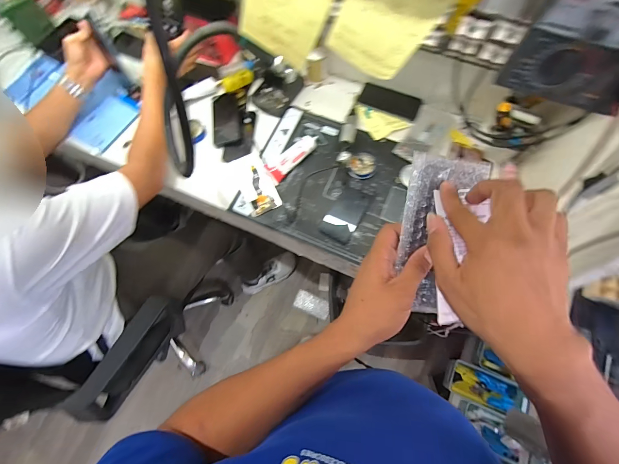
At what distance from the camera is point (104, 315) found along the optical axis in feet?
2.454

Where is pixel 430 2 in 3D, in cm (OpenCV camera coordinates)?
(12.2, -23.2, 30.0)

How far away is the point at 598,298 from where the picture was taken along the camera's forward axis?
745mm

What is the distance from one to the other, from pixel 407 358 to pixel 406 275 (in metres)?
1.150

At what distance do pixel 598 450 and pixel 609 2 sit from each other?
340mm

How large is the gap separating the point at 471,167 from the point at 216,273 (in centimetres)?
130.2

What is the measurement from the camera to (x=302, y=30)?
1.296 ft

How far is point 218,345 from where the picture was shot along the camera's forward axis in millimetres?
1376

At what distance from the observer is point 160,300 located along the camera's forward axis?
2.412 feet

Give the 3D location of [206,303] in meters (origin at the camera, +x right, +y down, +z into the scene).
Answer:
(-0.463, 0.319, 1.333)

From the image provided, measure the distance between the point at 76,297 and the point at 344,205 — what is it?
629 millimetres

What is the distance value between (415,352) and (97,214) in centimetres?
124.8

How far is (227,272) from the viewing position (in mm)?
1406

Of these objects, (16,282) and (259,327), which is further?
(259,327)

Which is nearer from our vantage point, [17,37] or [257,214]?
[257,214]

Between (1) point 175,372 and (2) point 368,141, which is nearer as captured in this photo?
(2) point 368,141

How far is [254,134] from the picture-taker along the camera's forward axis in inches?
29.84

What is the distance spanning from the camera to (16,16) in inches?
32.00

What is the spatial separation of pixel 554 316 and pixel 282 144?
0.646 meters

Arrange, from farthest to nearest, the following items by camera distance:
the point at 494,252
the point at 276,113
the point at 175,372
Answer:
the point at 175,372
the point at 276,113
the point at 494,252

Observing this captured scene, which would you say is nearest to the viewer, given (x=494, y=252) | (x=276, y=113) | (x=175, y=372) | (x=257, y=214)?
(x=494, y=252)

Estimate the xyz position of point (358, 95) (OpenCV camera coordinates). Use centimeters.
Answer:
(12.6, -35.6, 77.4)

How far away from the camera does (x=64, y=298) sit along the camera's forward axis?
24.21 inches
